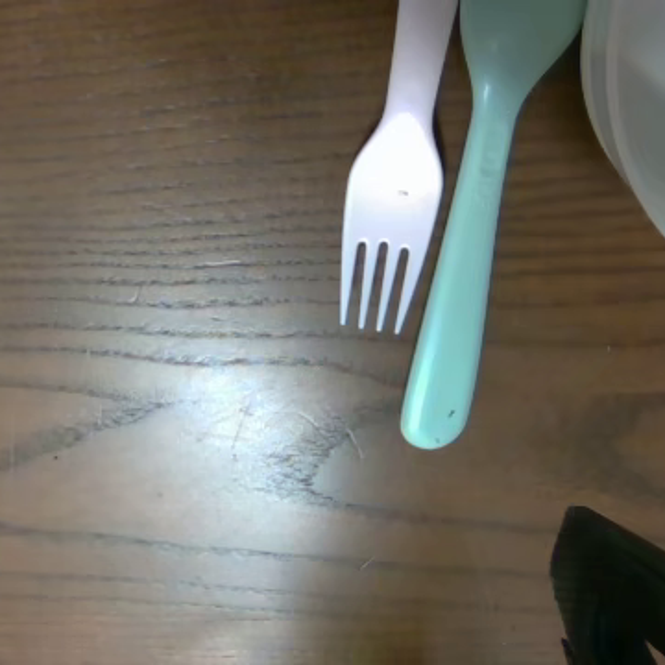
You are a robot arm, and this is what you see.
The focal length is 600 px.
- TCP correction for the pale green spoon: 63 mm right / 77 mm up
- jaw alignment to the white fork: 37 mm right / 42 mm up
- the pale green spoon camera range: 147 mm
